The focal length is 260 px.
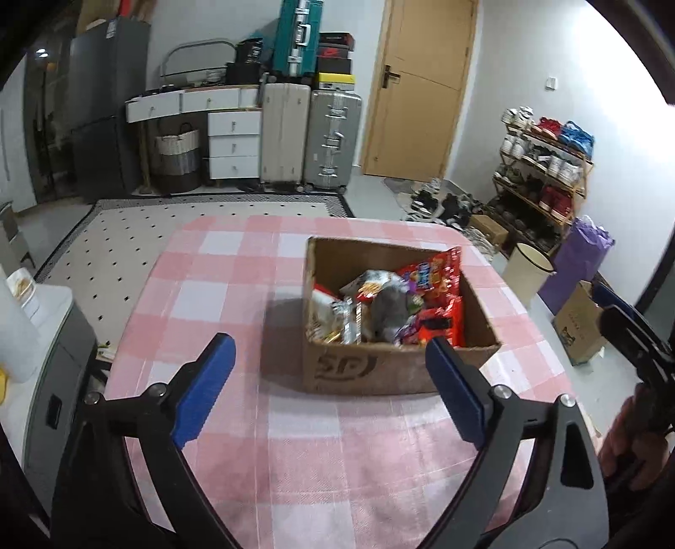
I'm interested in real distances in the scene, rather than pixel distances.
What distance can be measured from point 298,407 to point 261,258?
31.8 centimetres

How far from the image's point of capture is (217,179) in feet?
6.933

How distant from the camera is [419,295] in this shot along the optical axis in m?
0.361

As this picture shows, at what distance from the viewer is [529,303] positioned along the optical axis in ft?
4.692

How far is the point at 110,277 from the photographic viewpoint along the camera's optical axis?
1.135 m

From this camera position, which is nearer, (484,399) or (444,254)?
(484,399)

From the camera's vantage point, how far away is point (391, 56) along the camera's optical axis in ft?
7.329

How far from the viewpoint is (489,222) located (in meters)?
2.107

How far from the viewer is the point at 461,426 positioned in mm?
73

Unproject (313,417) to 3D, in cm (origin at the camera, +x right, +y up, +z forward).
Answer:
(-2.4, -18.4, 28.1)

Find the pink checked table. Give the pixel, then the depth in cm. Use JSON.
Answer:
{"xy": [220, 295], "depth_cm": 41.8}

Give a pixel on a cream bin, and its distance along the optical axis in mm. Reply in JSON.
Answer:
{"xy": [527, 275], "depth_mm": 1303}

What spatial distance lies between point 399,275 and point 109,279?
1.606m

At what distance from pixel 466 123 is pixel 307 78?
2.441 m

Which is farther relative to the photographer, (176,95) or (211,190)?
(211,190)

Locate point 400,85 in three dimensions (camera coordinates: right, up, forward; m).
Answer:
(0.816, 2.180, 2.495)

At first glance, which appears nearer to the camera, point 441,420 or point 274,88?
point 441,420

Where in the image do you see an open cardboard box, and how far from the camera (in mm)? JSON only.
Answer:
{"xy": [379, 372], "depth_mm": 271}

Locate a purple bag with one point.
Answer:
[578, 257]

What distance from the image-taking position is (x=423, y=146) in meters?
3.080

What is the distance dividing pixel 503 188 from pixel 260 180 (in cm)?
229.4

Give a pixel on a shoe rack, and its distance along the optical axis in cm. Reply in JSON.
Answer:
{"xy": [544, 168], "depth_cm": 148.9}
